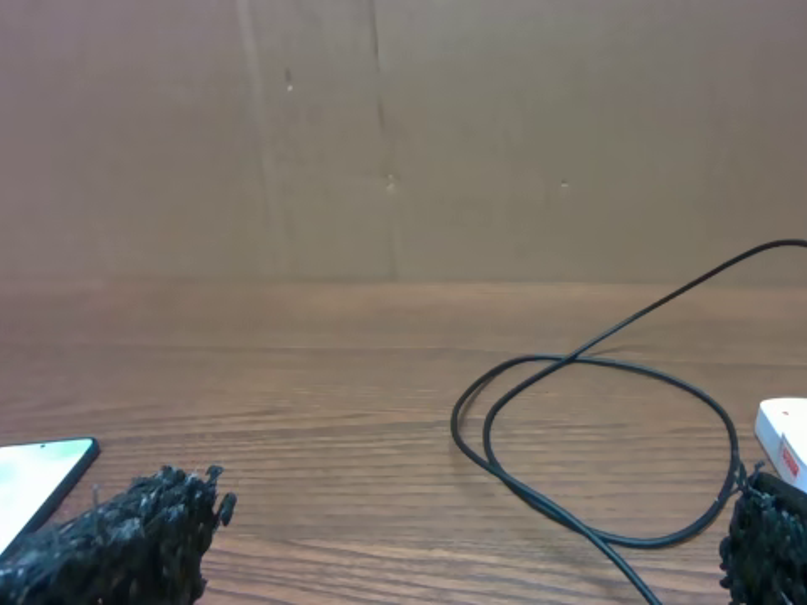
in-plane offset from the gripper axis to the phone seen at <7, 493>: Left 11.4 in, down 6.9 in.
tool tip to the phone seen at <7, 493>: 15.1 in.
